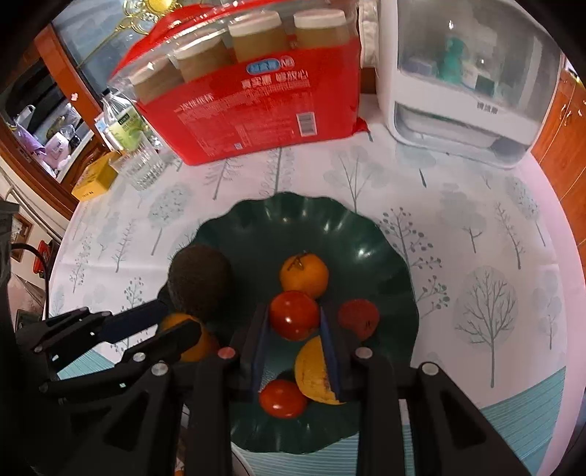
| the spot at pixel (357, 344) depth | 8.6 cm. |
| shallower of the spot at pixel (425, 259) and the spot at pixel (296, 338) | The spot at pixel (296, 338). |
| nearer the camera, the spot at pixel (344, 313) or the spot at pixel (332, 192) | The spot at pixel (344, 313). |
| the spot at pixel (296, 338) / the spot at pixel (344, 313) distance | 5.8 cm. |
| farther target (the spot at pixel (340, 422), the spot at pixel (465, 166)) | The spot at pixel (465, 166). |
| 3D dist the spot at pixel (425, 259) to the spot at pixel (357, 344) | 15.2 cm. |
